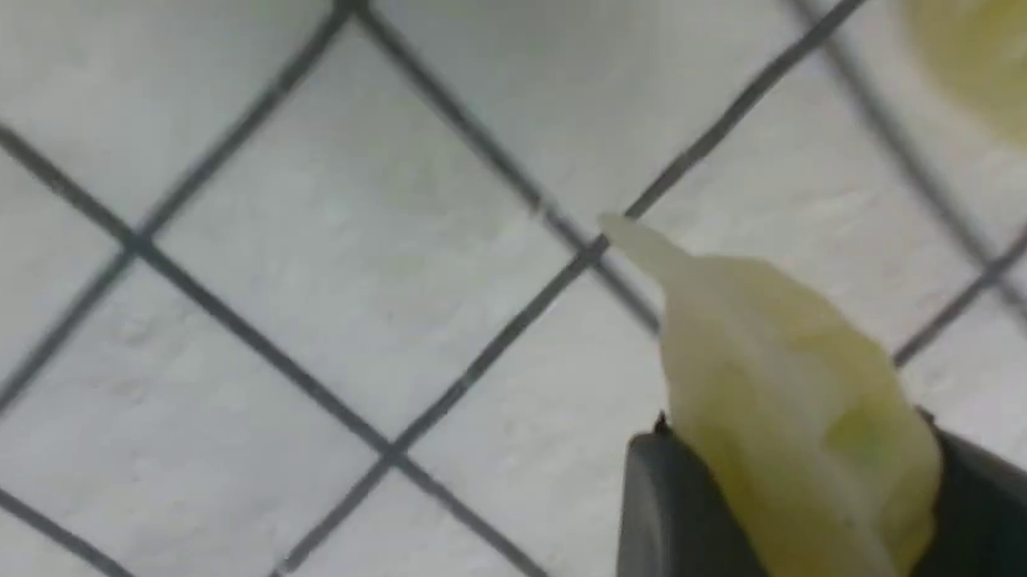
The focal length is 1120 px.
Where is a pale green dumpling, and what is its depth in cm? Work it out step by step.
Pixel: (803, 428)
Endpoints: (710, 467), (885, 353)
Apparent span = √((885 - 710)² + (467 - 353)²) = 209 px
Actual span ≈ 1.7 cm
Depth = focal length × actual span / apparent span = 1120 × 1.7 / 209 = 9.1 cm
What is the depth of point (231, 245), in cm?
14.8
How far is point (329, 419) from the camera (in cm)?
16.2
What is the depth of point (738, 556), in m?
0.09
